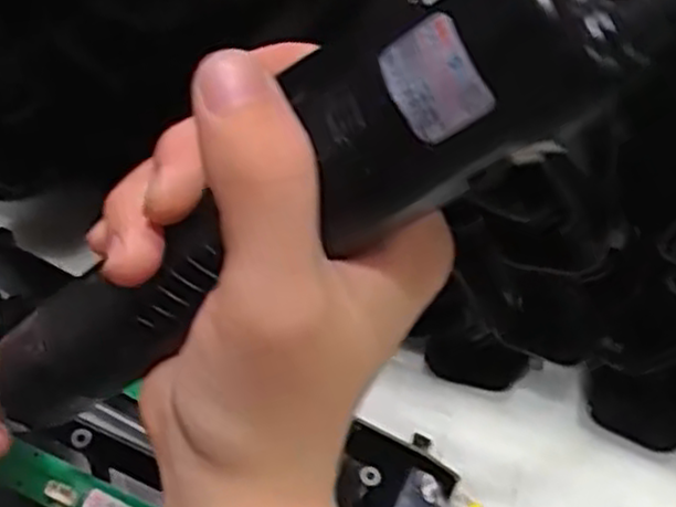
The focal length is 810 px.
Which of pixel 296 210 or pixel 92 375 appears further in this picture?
pixel 92 375

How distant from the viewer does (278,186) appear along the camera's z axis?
15.8cm

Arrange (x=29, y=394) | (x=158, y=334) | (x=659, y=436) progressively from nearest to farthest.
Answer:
(x=158, y=334) → (x=29, y=394) → (x=659, y=436)

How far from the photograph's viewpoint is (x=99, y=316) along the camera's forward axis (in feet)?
0.700

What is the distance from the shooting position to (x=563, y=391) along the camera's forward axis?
43.7cm

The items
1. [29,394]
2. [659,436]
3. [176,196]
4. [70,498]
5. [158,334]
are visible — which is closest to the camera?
[176,196]

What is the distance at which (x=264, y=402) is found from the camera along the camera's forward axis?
171 millimetres

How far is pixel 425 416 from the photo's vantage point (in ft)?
1.336

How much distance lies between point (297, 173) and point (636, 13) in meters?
0.068

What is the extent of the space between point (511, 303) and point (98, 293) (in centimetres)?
22.6

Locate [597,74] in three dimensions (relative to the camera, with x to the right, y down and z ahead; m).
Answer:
(0.048, -0.033, 0.152)

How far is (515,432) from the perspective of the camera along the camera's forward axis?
0.411 m

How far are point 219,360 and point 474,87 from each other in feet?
0.251

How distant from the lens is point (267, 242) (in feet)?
0.532

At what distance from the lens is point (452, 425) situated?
40.8 centimetres

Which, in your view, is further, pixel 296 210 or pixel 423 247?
pixel 423 247

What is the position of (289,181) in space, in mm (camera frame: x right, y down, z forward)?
(-9, -14, 159)

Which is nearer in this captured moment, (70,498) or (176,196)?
(176,196)

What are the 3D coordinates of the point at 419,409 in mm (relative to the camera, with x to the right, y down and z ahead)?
(39, 76, 408)

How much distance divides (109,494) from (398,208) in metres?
0.233

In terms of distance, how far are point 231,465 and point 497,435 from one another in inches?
9.91

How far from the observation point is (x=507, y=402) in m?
0.424

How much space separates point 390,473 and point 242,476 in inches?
7.65
